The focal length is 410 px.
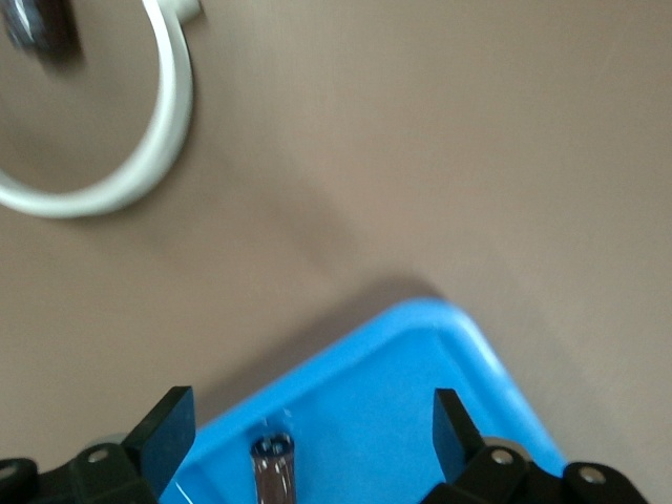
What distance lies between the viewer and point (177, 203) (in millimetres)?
264

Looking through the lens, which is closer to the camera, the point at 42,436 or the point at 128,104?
the point at 128,104

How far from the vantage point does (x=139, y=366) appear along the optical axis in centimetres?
28.2

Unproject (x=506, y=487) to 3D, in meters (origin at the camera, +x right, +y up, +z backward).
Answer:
(0.038, -0.053, -0.092)

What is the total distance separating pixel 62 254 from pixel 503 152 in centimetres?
29.5

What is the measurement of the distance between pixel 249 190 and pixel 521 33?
0.189 m

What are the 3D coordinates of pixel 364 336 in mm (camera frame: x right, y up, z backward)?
(15, -46, -234)

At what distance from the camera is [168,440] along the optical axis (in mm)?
129

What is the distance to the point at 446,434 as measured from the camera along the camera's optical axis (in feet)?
0.429

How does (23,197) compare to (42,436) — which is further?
(42,436)

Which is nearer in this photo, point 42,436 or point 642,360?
point 642,360

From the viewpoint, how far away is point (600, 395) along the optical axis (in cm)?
26.6

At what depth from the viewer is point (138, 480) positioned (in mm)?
88

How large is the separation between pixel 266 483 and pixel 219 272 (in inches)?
5.47

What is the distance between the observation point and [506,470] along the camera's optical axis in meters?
0.099

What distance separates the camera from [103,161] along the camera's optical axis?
26.3 centimetres

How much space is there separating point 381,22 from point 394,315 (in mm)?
174

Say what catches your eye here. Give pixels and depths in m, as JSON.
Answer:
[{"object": "tray floor", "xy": [420, 368], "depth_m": 0.266}, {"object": "capacitor", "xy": [271, 466], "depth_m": 0.259}]
